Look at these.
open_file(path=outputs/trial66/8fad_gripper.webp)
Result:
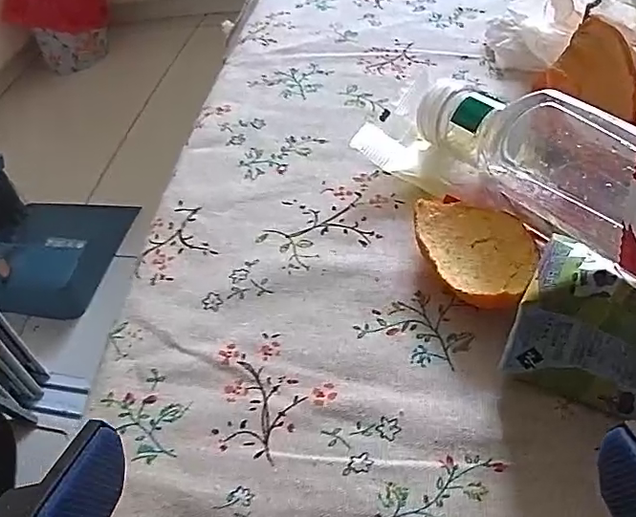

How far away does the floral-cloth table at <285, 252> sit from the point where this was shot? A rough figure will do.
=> 286 millimetres
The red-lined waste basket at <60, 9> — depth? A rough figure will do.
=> 1207 millimetres
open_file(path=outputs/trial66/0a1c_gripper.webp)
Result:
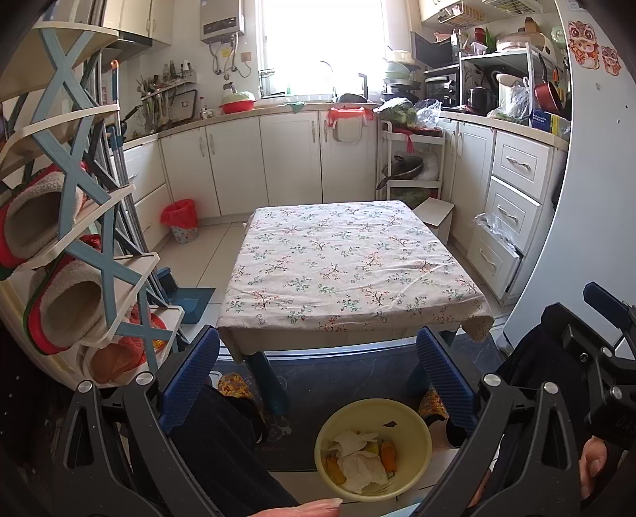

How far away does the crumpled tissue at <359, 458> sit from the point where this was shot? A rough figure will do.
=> 417 millimetres
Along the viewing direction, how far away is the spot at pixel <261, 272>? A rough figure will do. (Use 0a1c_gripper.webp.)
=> 506 millimetres
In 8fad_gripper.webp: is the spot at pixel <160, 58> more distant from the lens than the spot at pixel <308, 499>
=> Yes
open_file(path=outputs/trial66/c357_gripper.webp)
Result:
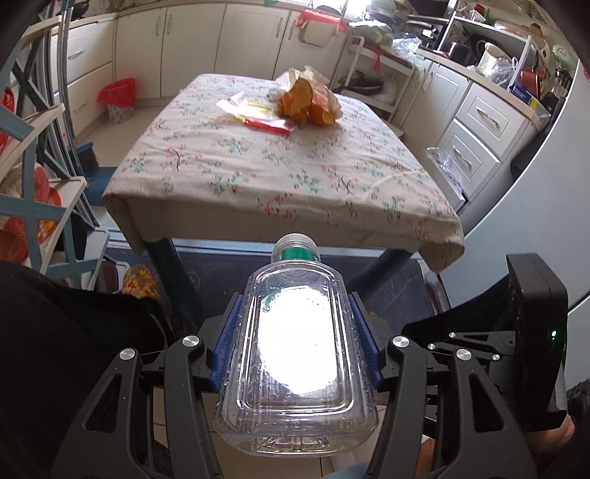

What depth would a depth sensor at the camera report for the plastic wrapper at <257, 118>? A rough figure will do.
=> 335 millimetres
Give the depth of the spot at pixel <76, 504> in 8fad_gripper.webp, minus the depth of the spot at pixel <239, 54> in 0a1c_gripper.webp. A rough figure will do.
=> -1315 millimetres
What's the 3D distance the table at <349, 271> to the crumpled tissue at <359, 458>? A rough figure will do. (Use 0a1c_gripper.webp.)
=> 438 millimetres
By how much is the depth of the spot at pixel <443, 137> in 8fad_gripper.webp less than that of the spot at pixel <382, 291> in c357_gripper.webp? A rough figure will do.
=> 410 millimetres
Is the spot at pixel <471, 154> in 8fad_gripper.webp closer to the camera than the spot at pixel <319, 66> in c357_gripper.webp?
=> Yes
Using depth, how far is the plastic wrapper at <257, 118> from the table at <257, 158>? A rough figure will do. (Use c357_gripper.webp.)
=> 124 millimetres
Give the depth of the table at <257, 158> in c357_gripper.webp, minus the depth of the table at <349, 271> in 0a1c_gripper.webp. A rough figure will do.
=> -232 millimetres
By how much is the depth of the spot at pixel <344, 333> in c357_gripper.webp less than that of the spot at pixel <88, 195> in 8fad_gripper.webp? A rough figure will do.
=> 929 millimetres
